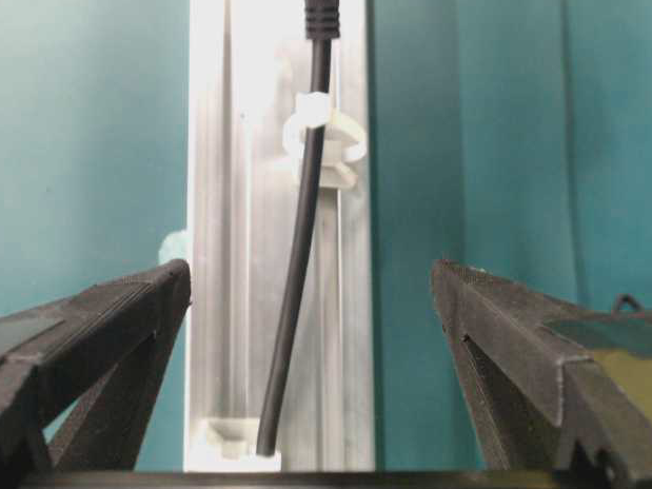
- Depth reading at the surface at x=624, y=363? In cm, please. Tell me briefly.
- 8.7 centimeters, roughly.
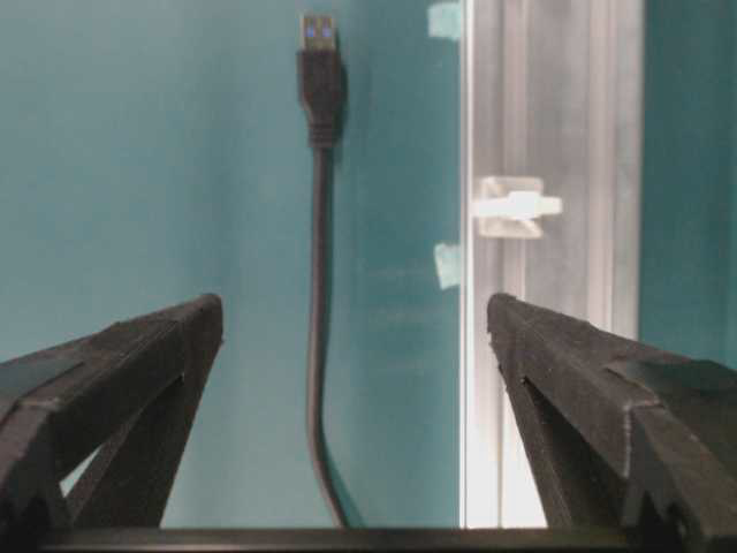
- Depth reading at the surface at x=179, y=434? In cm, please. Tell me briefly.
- 13.2 centimeters, roughly.
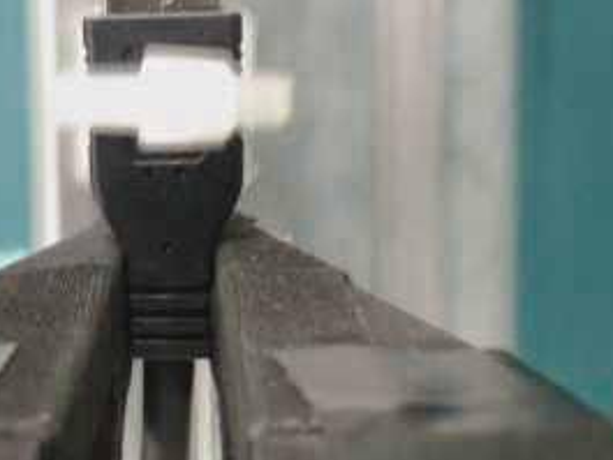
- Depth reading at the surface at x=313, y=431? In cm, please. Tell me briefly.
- 9.2 centimeters, roughly.
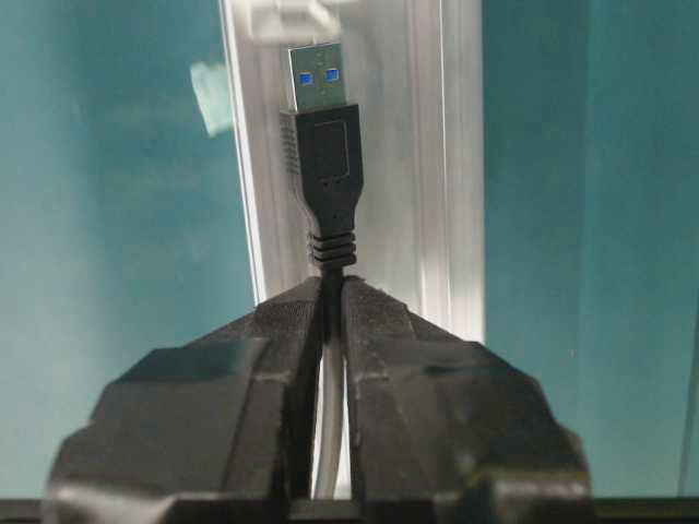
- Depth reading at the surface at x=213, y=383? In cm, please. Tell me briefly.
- 9.0 centimeters, roughly.
